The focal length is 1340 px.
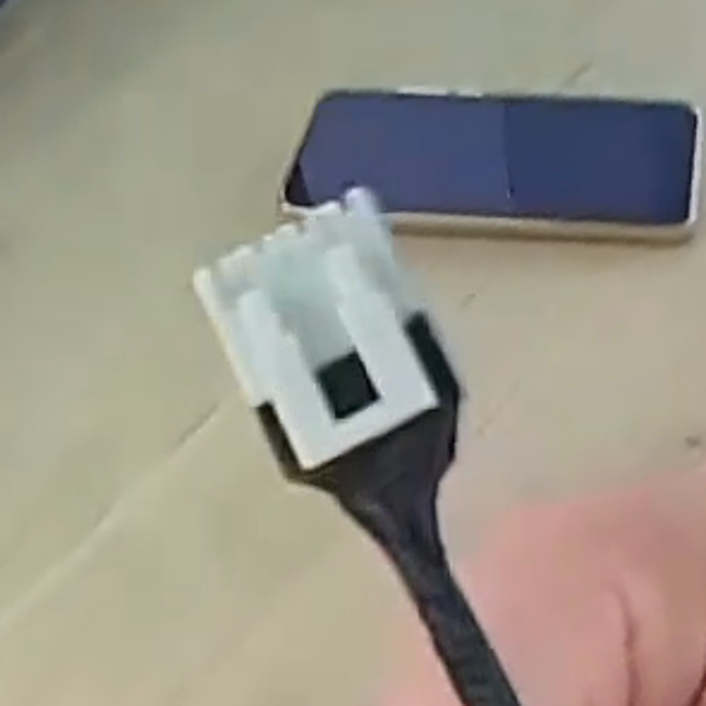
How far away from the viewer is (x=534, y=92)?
54.9cm

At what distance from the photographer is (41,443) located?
0.478 metres

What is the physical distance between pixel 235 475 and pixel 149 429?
42mm

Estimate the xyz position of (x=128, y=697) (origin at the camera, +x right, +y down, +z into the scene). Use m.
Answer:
(-0.063, 0.096, 0.407)

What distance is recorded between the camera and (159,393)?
19.06 inches

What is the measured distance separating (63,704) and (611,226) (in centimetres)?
24.4

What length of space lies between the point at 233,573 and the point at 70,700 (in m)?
0.056

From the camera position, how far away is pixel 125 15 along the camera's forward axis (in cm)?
65.1

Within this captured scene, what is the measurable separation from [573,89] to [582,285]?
108 mm

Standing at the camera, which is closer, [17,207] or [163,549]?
[163,549]

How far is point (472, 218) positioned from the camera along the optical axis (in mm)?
505

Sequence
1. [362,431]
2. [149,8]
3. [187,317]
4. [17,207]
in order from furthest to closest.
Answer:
1. [149,8]
2. [17,207]
3. [187,317]
4. [362,431]

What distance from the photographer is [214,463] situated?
0.454 meters

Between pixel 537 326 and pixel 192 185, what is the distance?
0.163m

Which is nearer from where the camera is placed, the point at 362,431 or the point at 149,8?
the point at 362,431

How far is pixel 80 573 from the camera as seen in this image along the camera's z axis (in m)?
0.438

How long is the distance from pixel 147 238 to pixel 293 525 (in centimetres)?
16.2

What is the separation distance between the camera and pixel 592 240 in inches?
19.48

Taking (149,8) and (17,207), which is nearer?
(17,207)

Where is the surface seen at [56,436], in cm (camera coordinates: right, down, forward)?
(-10.0, 2.7, 47.9)

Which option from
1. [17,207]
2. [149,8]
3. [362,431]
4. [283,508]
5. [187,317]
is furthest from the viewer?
[149,8]

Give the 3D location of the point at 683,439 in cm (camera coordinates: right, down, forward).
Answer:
(10.8, 2.8, 43.6)

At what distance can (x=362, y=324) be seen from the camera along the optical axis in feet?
0.462
